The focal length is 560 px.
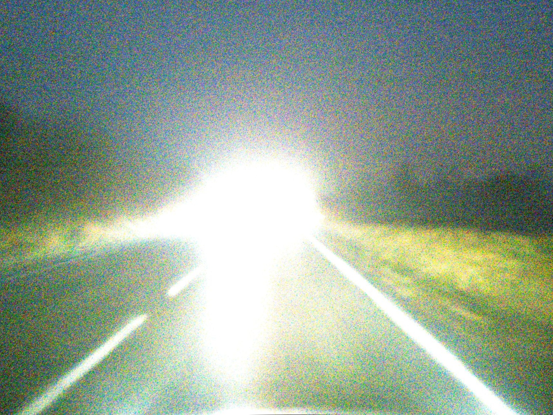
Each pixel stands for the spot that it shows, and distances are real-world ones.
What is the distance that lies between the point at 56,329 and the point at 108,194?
1091 inches

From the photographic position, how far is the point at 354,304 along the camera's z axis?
8767 mm

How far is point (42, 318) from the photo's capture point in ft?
25.0

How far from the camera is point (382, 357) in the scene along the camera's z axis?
226 inches

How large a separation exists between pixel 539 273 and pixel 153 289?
24.9ft

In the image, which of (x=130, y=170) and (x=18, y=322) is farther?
(x=130, y=170)

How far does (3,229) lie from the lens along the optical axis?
20.2 metres

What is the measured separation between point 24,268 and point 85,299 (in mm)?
5580

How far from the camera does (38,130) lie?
24261 mm

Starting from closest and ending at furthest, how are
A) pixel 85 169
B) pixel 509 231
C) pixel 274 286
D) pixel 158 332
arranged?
pixel 158 332, pixel 274 286, pixel 509 231, pixel 85 169

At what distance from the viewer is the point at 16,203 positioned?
22.4 metres

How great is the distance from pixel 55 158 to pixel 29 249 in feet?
22.8

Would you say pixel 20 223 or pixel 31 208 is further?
pixel 31 208

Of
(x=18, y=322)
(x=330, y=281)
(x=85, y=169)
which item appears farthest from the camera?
(x=85, y=169)

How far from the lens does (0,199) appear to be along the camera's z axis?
21.3 metres

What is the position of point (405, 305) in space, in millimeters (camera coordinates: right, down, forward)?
(2040, 1474, 8752)

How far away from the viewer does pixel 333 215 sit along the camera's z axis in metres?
58.9

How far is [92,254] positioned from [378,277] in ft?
30.6

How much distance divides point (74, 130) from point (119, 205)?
629 centimetres

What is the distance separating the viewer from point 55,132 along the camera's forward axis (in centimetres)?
2816

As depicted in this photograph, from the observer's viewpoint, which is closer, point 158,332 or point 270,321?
point 158,332

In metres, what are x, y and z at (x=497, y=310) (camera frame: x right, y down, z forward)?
(3.77, 1.66, 9.41)

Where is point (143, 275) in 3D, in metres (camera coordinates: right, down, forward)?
(-2.92, 1.42, 12.40)
